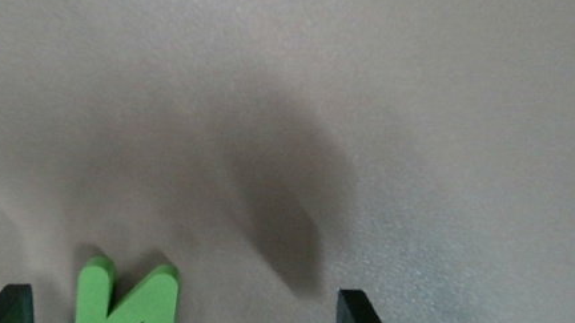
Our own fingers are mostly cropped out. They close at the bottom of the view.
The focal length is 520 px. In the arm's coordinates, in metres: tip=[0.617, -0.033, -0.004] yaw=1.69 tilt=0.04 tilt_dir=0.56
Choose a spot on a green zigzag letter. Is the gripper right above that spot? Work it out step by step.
Green zigzag letter: at (148, 306)
Where the gripper would land: (186, 310)
Error right in the picture ≈ -0.011 m
Error up in the picture ≈ 0.006 m
Picture right, in the arm's axes = (cos(yaw), sin(yaw)) = (cos(1.69), sin(1.69)) = (-0.119, 0.993)
Picture up, in the arm's axes = (-sin(yaw), cos(yaw)) = (-0.993, -0.119)
Move = error right · picture right + error up · picture up = -0.011 · (-0.119, 0.993) + 0.006 · (-0.993, -0.119) = (-0.005, -0.012) m
New position = tip + move = (0.617, -0.033) + (-0.005, -0.012) = (0.612, -0.045) m
Length of the move = √((-0.005)² + (-0.012)²) = 0.013 m
Lined up (within 0.02 m)? 0.013 < 0.02, so yes
